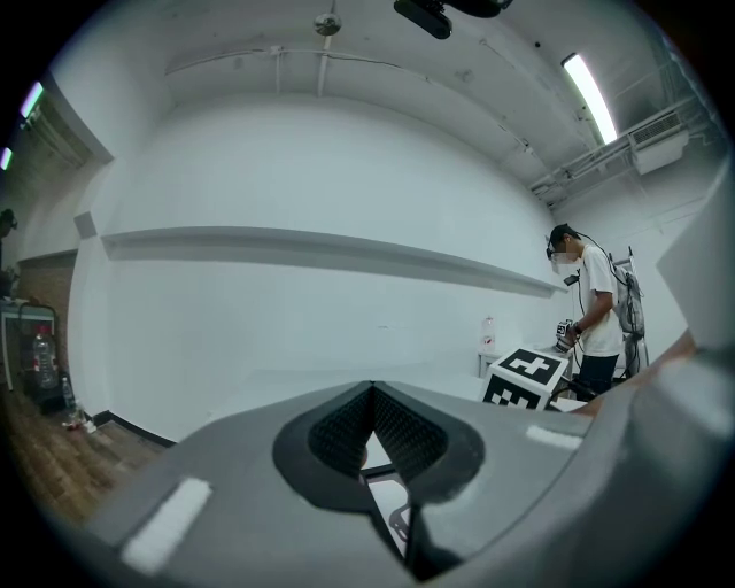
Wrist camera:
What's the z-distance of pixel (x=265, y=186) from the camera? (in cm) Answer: It's 79.1 centimetres away.
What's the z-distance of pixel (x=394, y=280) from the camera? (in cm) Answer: It's 108.4 centimetres away.
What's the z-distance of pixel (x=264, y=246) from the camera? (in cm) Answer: It's 89.1 centimetres away.
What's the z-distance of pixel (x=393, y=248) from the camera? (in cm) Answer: It's 100.7 centimetres away.
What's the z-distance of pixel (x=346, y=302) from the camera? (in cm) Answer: It's 98.2 centimetres away.
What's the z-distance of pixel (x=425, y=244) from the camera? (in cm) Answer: It's 101.9 centimetres away.
